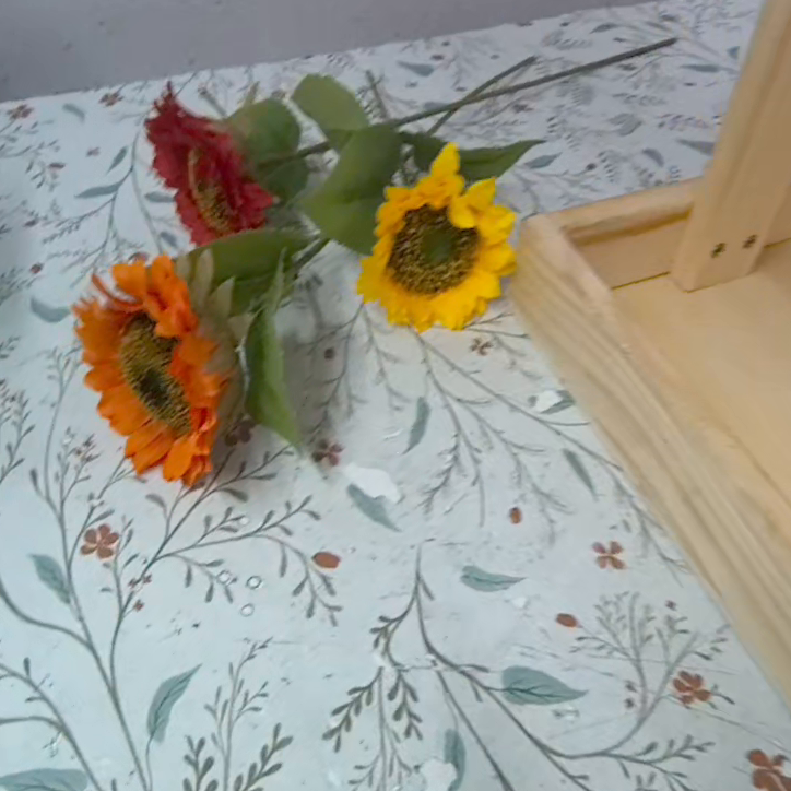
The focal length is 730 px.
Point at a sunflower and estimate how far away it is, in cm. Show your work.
Position in the image: (440, 258)
Edge pixels: (385, 201), (495, 297)
Apparent span = √((495 - 385)² + (297 - 201)²) = 146 px
Physical span ≈ 7.9 cm
Depth = focal length · physical span / apparent span = 730 · 7.9 / 146 = 39.5 cm
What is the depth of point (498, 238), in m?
0.387
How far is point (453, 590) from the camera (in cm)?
30.2
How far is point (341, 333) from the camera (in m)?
0.395
